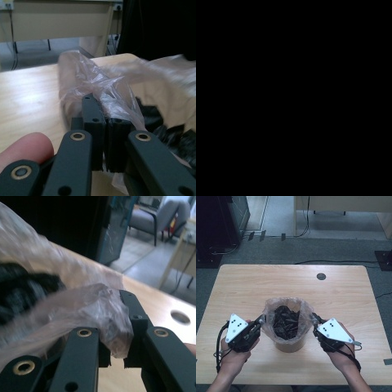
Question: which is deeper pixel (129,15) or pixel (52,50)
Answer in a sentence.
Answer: Pixel (52,50) is farther.

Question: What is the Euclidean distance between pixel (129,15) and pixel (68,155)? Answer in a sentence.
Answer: I get 1.51 m.

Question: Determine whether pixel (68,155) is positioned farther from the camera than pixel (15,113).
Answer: No

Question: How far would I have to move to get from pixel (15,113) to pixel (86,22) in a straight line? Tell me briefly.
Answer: About 1.59 m apart.

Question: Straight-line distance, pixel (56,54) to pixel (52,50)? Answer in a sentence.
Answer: I'd say 0.14 m.

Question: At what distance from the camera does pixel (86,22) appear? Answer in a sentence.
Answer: The camera is 1.75 m from pixel (86,22).

